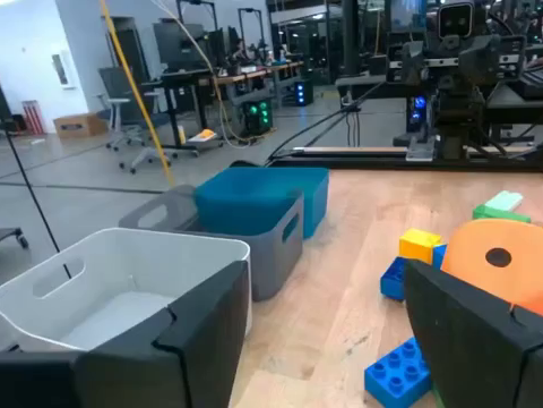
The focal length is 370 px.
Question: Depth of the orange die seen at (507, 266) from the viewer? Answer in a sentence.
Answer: The orange die seen at (507, 266) appears at a camera distance of 0.251 m.

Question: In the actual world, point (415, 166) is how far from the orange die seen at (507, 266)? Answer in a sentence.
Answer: The Euclidean distance from point (415, 166) to the orange die seen at (507, 266) measures 0.486 m.

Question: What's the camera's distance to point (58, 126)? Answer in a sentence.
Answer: The depth of point (58, 126) is 6.173 m.

